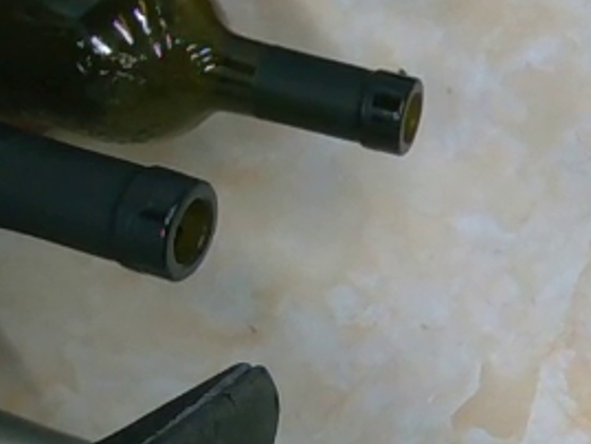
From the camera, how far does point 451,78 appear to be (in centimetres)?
43.9

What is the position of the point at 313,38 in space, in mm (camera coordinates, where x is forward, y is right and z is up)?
(464, 10, 86)

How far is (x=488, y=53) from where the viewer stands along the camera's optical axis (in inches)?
17.26

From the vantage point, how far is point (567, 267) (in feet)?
1.29

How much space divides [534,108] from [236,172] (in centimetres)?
13.8

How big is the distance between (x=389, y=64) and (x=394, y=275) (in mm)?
102

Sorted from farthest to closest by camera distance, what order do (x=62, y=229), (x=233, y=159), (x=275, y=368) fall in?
1. (x=233, y=159)
2. (x=275, y=368)
3. (x=62, y=229)

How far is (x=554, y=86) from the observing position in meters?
0.42

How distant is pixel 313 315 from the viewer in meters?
0.42

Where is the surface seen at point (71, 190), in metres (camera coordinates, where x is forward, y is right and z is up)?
(0.278, -0.057, 0.008)

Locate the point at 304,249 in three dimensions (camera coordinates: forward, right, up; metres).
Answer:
(0.430, 0.005, -0.012)

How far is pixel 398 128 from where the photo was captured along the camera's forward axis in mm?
343

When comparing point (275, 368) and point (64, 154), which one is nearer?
point (64, 154)

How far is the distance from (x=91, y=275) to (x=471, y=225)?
16.9cm

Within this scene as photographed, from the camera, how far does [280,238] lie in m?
0.43

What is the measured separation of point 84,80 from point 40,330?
0.13 metres

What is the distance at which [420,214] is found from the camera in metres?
0.42

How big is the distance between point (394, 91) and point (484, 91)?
0.10 metres

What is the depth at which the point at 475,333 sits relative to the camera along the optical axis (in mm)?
396

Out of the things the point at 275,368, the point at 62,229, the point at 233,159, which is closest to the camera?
the point at 62,229

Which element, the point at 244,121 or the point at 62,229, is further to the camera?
the point at 244,121
